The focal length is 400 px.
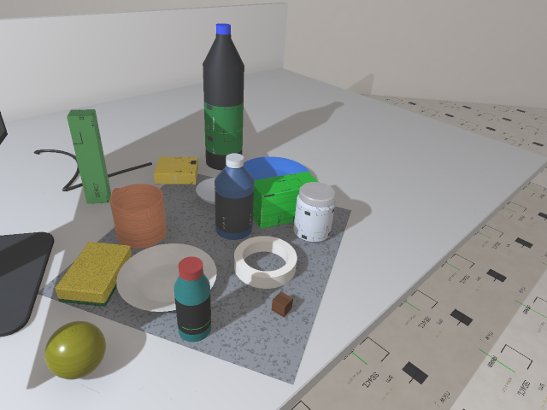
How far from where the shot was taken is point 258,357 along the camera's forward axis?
52.9cm

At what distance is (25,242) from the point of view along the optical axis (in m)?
0.675

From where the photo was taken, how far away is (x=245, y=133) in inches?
44.47

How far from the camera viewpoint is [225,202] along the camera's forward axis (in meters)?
0.689

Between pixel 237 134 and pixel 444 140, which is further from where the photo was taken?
pixel 444 140

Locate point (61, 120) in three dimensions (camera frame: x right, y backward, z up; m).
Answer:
(-0.597, -1.126, 0.239)

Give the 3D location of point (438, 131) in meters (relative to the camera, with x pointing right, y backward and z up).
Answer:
(0.509, -1.239, 0.229)

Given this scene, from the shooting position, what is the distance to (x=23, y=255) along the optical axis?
0.647m

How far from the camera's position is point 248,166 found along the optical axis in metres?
0.937

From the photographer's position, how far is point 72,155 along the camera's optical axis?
0.945 m

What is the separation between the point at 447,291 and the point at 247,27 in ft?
4.114

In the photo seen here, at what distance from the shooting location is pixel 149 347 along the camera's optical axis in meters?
0.532

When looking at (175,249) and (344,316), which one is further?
(175,249)

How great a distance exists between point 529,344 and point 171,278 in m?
1.280

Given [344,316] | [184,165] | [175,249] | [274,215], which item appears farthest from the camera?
[184,165]

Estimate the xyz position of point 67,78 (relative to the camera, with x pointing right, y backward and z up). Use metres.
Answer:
(-0.591, -1.152, 0.365)

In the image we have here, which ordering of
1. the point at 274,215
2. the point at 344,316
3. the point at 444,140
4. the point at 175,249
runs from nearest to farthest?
the point at 344,316
the point at 175,249
the point at 274,215
the point at 444,140

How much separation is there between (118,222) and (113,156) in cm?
35.2

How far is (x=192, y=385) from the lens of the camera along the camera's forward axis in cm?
49.1

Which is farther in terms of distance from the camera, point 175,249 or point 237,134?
point 237,134

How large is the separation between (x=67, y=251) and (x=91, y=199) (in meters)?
0.146

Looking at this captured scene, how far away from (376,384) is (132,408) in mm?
900

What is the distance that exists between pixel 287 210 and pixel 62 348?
1.435ft
